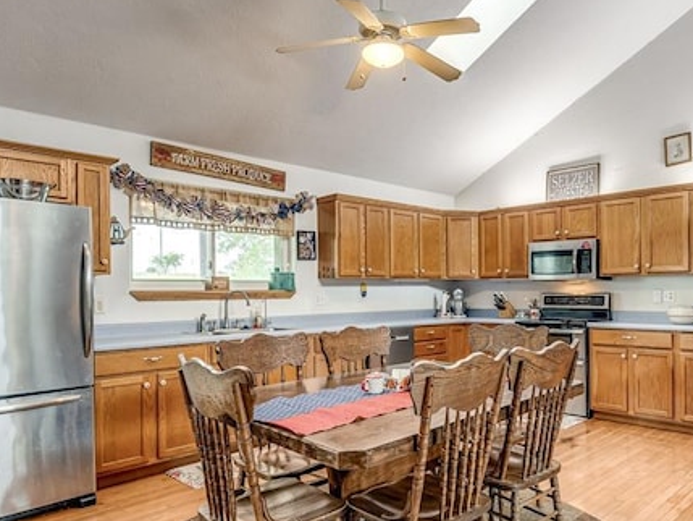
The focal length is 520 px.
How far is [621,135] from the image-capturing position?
5.17 meters

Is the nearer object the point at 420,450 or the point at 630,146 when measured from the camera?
the point at 420,450

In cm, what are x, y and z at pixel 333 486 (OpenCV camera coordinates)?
(-5, 96, 218)

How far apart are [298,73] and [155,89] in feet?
3.43

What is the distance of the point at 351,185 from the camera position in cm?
591

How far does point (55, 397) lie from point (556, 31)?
15.3 feet

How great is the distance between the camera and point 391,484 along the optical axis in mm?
2100

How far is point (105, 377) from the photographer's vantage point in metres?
3.57

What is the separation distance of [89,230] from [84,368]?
0.85 metres

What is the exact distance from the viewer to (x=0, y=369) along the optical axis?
3.08 metres

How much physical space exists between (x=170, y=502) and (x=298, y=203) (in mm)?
3001

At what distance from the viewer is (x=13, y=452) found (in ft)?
10.1

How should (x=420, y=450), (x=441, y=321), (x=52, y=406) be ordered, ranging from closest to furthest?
1. (x=420, y=450)
2. (x=52, y=406)
3. (x=441, y=321)

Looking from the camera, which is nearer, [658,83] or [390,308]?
[658,83]

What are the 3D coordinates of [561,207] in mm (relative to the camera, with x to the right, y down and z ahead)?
(2333, -568, 5429)

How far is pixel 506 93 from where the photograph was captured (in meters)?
5.09

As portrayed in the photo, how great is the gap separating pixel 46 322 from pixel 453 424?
256 centimetres

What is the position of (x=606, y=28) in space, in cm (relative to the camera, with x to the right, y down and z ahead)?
(238, -211, 462)

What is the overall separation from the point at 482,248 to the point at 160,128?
3.73m

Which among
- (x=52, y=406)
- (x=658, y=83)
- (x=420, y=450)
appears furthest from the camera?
(x=658, y=83)

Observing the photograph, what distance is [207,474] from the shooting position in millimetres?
1893

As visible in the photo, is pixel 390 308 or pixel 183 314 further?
pixel 390 308

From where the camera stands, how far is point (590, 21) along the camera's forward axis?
14.7 feet
